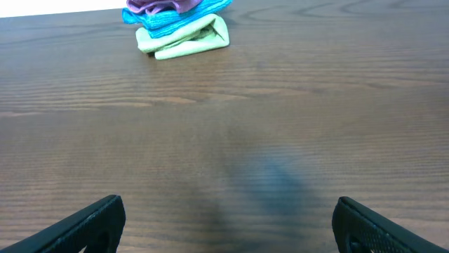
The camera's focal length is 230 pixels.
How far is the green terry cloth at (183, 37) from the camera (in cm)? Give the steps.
True size ~ 14.9 cm
Endpoints: (138, 46), (226, 29)
Size in pixels = sqrt((226 - 138)**2 + (46 - 29)**2) = 90 px
Depth = focal length * true size / size in pixels = 230 * 14.9 / 90 = 38.1 cm
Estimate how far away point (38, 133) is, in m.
0.298
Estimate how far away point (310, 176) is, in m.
0.233
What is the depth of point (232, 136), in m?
0.274
